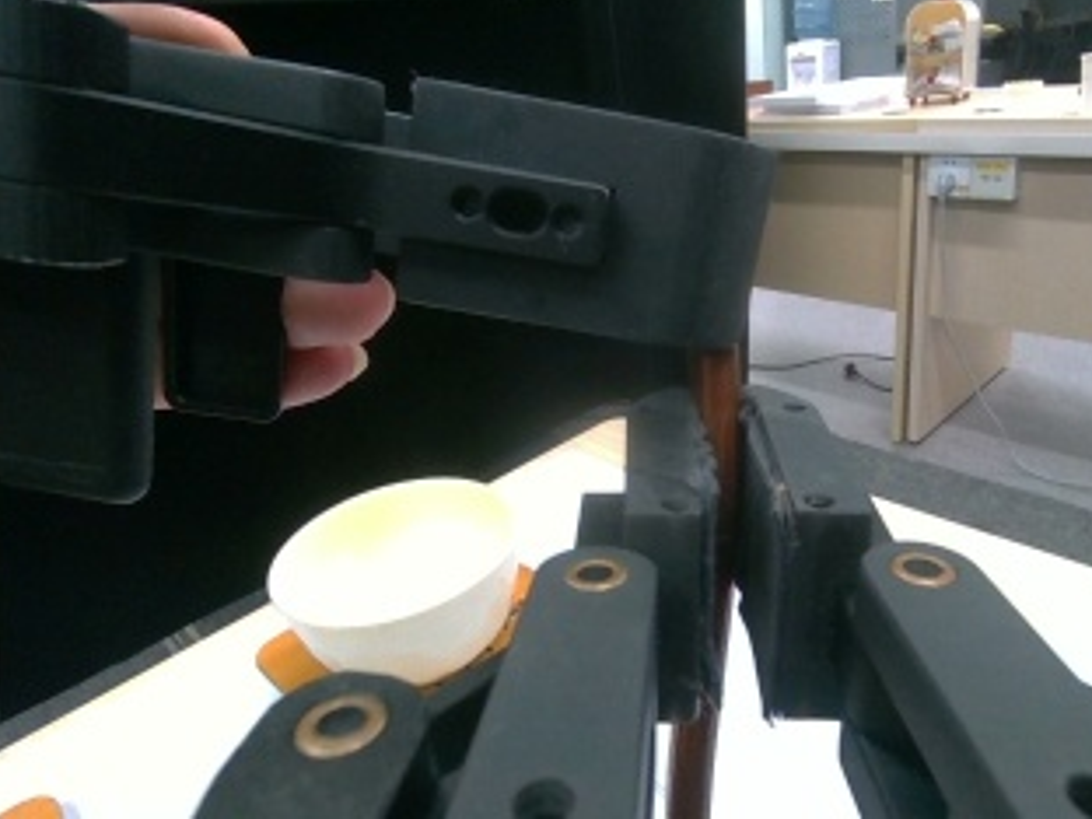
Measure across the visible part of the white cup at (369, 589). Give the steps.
True size ~ 11.0 cm
Edge pixels: (274, 605), (516, 567)
Size in pixels = sqrt((516 - 274)**2 + (605 - 567)**2) = 245 px
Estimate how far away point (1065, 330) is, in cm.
150.2
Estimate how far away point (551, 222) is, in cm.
6.8
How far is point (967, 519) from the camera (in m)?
1.556
